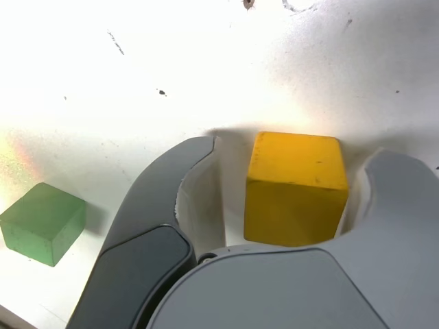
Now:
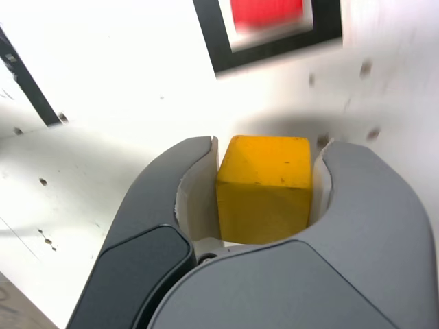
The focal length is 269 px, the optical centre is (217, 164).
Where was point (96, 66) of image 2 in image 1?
out of view
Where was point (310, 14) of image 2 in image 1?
out of view
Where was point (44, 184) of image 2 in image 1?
out of view
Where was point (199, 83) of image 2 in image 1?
out of view
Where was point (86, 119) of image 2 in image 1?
out of view
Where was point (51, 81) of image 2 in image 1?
out of view
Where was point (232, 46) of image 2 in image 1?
out of view
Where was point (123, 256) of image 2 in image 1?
on the gripper
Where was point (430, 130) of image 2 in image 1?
out of view
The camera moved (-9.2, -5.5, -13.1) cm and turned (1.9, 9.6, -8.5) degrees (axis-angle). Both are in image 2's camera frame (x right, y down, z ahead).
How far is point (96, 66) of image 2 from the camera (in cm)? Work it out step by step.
Same point in image 1: out of view, so can't triangulate
Estimated depth ≈ 23.4 cm
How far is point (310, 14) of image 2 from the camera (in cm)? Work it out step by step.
Same point in image 1: out of view, so can't triangulate
Estimated depth ≈ 18.5 cm
